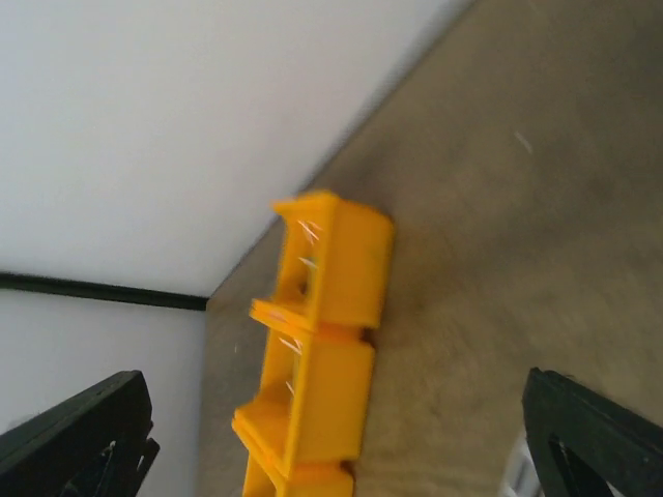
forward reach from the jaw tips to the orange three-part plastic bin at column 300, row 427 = 16.6 centimeters.
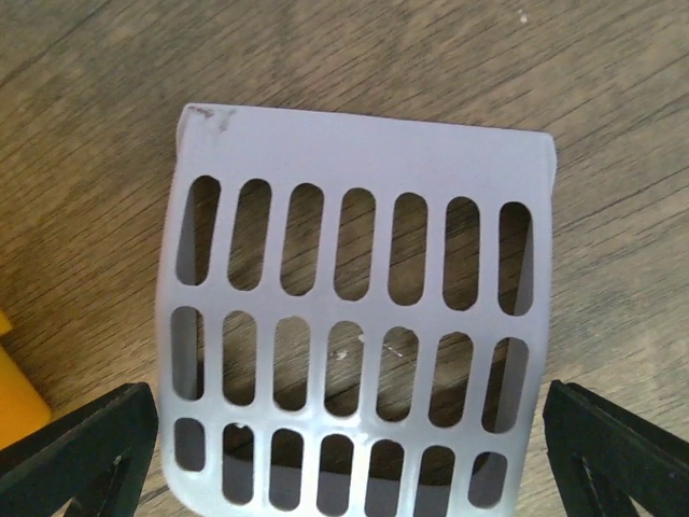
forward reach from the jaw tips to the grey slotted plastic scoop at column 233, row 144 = 2.1 centimeters.
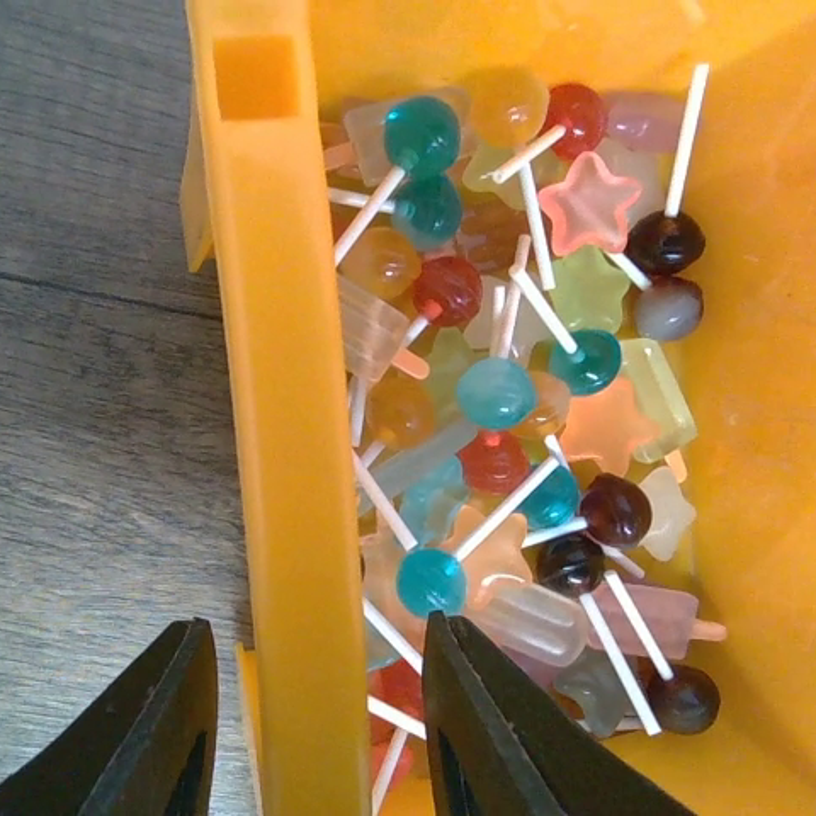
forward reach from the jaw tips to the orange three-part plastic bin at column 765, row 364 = 5.1 centimeters.
